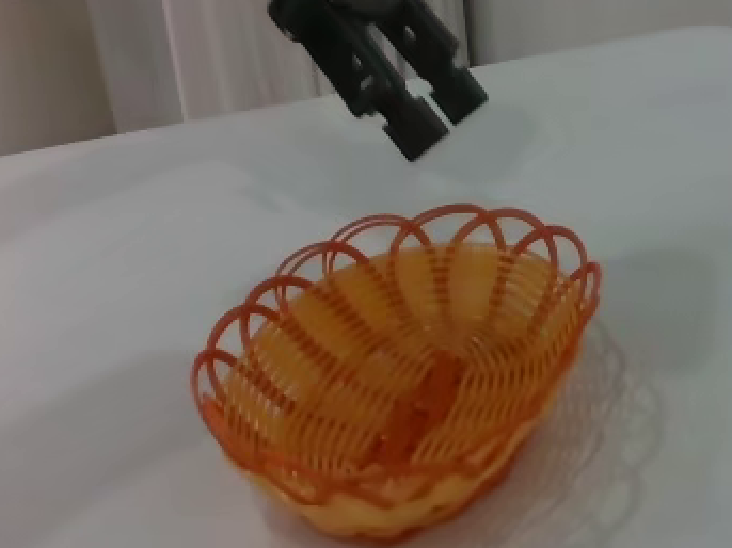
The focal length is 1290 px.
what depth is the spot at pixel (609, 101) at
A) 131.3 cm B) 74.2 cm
B

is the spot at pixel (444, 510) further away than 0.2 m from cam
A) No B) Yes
B

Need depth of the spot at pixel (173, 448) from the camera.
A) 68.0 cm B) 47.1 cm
B

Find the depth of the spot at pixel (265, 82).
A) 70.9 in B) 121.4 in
A

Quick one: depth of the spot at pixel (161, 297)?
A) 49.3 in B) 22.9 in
B

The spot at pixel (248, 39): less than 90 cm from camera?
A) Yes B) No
B

